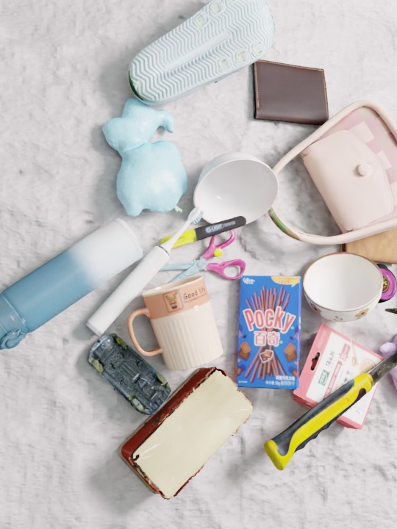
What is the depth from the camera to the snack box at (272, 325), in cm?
93.9
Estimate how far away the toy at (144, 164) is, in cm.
91.2
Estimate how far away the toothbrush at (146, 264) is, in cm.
89.2
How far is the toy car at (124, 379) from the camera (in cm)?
87.6
